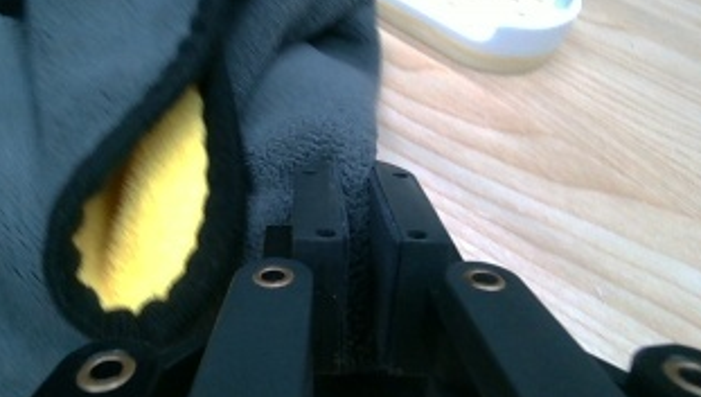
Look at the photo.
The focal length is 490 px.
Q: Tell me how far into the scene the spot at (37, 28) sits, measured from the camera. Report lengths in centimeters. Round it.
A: 13
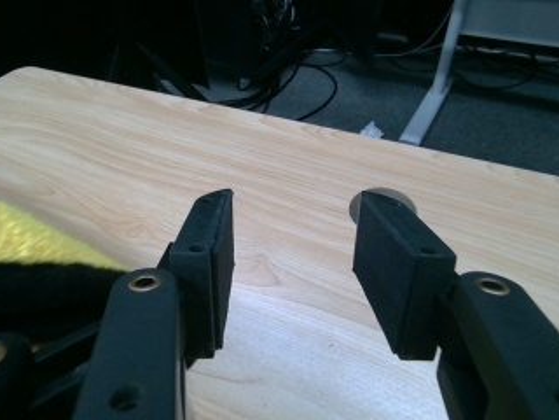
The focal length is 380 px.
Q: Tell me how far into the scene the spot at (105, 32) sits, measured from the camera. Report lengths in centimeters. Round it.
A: 129
